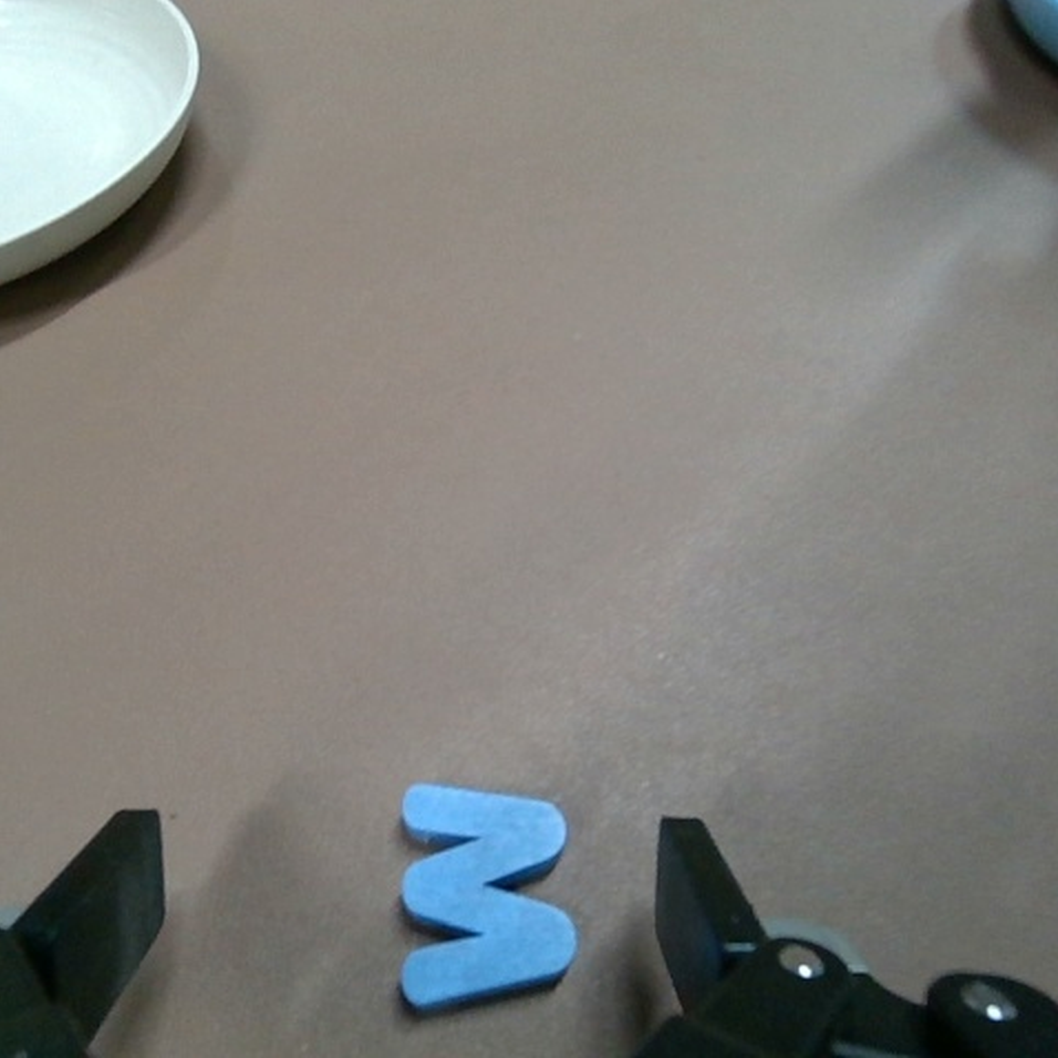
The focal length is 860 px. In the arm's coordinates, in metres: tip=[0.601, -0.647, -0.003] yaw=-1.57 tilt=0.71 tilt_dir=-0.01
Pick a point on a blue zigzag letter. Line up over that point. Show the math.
Blue zigzag letter: pixel (514, 946)
Going straight down, the gripper lands at: (411, 860)
Error right in the image ≈ 0.019 m
Error up in the image ≈ -0.016 m
Image right, in the arm's axes = (cos(yaw), sin(yaw)) = (cos(-1.57), sin(-1.57)) = (0.001, -1.000)
Image up, in the arm's axes = (-sin(yaw), cos(yaw)) = (1.000, 0.001)
Move = error right × image right + error up × image up = 0.019 × (0.001, -1.000) + (-0.016) × (1.000, 0.001) = (-0.016, -0.019) m
New position = tip + move = (0.601, -0.647) + (-0.016, -0.019) = (0.585, -0.666) m
Distance to move = √((-0.016)² + (-0.019)²) = 0.025 m
Lined up to begin with (within 0.02 m)? 0.025 ≥ 0.02, so no
